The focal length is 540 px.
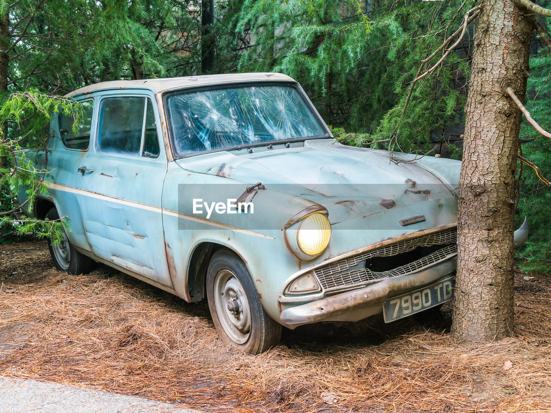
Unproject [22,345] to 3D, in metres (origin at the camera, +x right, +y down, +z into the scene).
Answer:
(-1.82, 1.00, 3.90)

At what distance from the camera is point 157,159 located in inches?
165

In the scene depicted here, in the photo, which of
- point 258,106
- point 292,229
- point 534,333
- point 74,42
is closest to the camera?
point 292,229

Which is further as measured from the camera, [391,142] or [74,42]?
[74,42]

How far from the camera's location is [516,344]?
335 centimetres

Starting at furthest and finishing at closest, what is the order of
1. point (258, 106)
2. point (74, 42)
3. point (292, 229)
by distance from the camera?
point (74, 42)
point (258, 106)
point (292, 229)

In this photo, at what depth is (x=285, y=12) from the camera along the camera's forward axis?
6.08 meters

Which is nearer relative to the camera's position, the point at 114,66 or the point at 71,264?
the point at 71,264

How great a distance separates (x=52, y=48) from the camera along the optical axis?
17.8ft

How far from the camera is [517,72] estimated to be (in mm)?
3308

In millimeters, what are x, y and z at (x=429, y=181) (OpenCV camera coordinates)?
(1061, -171, 3738)

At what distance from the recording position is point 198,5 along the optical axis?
28.1 ft

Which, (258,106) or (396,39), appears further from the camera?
(396,39)

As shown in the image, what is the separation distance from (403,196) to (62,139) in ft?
12.2

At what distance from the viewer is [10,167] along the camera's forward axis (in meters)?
5.24

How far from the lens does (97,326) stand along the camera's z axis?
4254mm

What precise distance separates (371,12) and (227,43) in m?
2.71

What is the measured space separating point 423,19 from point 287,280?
12.1 feet

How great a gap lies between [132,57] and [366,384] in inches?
213

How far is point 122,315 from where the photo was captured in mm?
4447

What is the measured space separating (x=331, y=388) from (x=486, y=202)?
1.48 m

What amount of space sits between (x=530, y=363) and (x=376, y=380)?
0.88 metres

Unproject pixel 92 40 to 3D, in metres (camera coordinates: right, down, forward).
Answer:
(-1.84, -1.66, 5.42)
